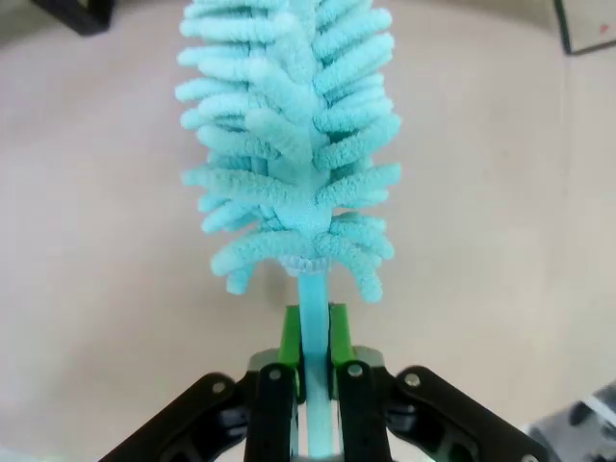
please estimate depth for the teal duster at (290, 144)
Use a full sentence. In camera coordinates, the teal duster at (290, 144) has a depth of 9.7 cm.
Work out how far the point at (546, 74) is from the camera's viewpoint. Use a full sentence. Looking through the camera, the point at (546, 74) is about 24.2 cm away.
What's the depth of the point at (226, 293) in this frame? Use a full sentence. In camera coordinates, the point at (226, 293) has a depth of 23.7 cm.
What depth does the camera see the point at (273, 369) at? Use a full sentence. The distance from the camera to the point at (273, 369) is 10.7 cm.
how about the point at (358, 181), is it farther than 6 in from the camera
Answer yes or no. no
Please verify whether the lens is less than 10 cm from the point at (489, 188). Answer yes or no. no
